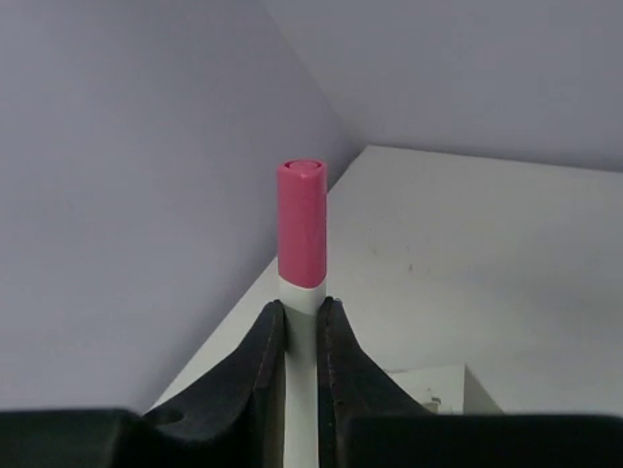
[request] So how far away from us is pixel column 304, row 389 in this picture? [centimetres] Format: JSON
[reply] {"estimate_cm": 13.8}
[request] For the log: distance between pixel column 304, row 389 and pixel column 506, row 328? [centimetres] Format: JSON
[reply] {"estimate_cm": 28.0}
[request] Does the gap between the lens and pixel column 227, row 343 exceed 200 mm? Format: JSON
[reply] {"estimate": true}
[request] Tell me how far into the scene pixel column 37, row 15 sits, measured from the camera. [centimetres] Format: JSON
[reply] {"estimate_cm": 45.9}
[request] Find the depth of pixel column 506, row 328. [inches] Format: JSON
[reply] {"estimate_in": 14.9}
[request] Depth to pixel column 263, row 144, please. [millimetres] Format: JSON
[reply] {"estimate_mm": 601}
